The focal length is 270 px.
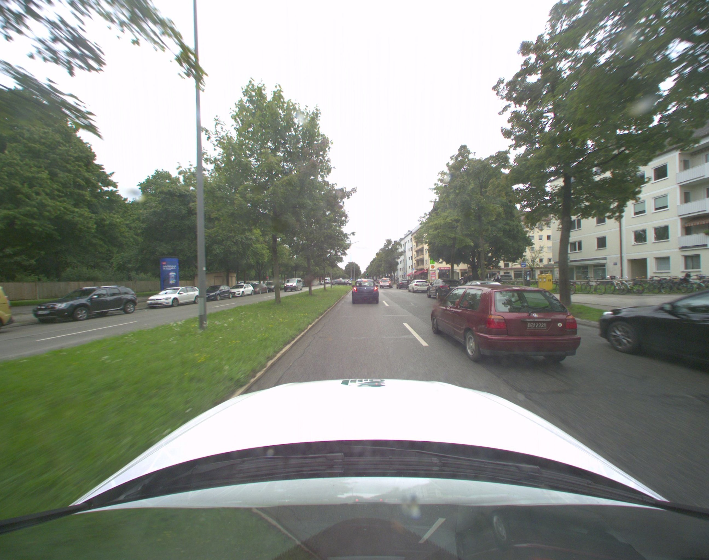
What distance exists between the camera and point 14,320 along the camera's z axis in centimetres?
1018

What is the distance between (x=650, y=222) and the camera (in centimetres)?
2662

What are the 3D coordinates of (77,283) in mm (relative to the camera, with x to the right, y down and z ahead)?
(-34695, 655, 32665)

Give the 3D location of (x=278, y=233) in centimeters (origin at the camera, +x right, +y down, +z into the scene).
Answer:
(-315, -171, 1028)

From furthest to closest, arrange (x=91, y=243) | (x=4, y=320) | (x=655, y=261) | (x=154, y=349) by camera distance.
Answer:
1. (x=655, y=261)
2. (x=91, y=243)
3. (x=4, y=320)
4. (x=154, y=349)

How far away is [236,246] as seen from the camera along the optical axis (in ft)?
91.9

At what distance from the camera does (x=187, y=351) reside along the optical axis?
187 inches

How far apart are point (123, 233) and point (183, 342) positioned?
21.7 meters

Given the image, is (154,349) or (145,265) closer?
(154,349)

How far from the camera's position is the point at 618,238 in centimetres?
2984

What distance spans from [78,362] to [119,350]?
0.71m

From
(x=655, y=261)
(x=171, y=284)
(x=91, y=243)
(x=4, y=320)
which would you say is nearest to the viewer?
(x=4, y=320)

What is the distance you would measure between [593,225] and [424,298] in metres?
28.4

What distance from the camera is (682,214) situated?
23932 millimetres

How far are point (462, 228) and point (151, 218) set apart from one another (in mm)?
27854

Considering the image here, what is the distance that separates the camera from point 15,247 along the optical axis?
2060cm

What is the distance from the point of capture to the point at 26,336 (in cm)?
882

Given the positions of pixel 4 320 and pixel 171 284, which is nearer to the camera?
pixel 4 320

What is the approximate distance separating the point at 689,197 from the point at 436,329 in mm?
34312

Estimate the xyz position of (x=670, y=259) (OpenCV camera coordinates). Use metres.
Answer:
(29.27, -1.76, 24.94)

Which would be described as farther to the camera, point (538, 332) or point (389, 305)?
point (389, 305)

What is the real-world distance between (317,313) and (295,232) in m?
4.61

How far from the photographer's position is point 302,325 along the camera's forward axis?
25.2 ft
